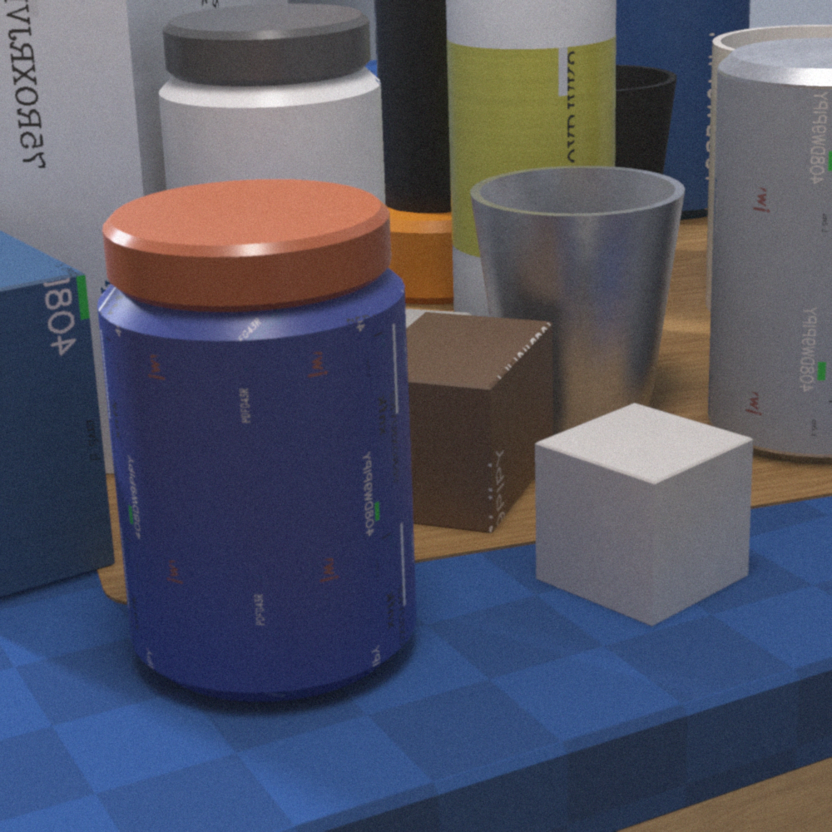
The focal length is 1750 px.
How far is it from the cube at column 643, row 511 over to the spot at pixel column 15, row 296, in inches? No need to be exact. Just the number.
7

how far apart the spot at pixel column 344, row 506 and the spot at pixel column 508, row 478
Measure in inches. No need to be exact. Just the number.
5

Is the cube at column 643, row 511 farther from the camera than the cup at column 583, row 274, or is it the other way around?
cup

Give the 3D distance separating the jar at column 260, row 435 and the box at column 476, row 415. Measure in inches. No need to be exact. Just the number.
5

